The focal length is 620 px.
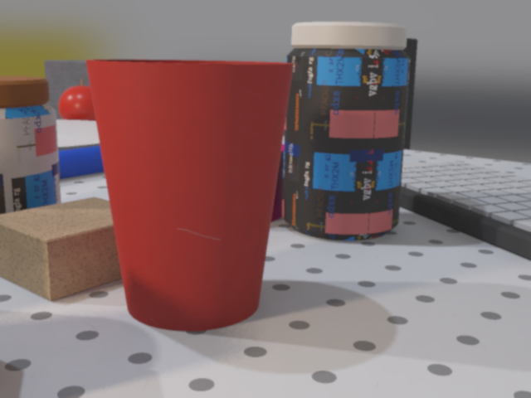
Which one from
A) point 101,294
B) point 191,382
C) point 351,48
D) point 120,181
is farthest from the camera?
point 351,48

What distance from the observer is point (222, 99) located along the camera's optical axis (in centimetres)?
22.9

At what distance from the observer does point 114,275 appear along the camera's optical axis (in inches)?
12.31

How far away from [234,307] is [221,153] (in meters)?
0.069

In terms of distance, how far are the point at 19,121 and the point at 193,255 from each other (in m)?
0.157

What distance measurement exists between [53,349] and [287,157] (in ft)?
0.666

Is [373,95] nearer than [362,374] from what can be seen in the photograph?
No

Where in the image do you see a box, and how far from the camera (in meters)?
(60, 248), 0.286 meters

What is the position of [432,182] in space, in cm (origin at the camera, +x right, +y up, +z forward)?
(13.1, 1.3, 48.8)

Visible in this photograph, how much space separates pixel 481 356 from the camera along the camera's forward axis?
0.243 metres

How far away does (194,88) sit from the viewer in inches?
8.87

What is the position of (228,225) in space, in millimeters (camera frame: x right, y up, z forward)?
(-15, -11, 248)

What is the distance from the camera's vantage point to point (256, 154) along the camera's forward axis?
0.807ft

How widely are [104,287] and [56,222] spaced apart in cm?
4.1

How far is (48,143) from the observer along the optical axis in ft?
1.196

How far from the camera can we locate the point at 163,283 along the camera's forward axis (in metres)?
0.253

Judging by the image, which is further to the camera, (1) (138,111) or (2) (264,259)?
(2) (264,259)

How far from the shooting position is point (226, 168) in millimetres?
239
